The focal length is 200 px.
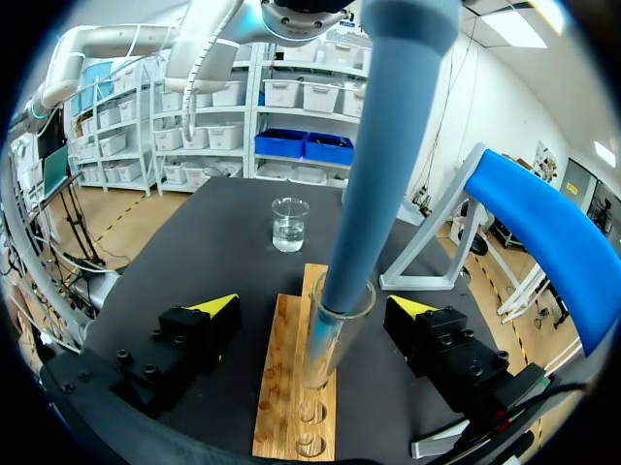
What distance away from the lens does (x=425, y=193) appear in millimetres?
2335

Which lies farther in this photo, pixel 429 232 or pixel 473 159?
pixel 429 232

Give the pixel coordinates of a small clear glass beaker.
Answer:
(288, 224)

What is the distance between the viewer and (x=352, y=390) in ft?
0.60

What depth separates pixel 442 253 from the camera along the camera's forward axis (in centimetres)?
43.2

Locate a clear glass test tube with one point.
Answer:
(326, 353)

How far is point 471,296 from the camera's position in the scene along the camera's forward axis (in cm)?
31.7

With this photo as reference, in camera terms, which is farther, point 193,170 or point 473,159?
point 193,170

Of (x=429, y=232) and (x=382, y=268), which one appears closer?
(x=429, y=232)

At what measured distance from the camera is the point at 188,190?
1.89 meters

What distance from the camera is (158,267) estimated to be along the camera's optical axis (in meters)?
0.28

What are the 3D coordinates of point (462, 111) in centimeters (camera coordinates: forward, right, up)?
(175.1, 183.7, 142.8)

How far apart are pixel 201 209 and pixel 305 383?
460mm

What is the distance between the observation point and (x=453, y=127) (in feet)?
6.17

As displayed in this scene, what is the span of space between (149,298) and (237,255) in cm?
18.1

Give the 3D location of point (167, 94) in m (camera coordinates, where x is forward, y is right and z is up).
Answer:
(1.313, -1.468, 1.317)

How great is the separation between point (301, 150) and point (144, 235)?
1593 mm

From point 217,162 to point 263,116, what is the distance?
68.2 centimetres

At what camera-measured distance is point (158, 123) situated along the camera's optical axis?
171.5cm
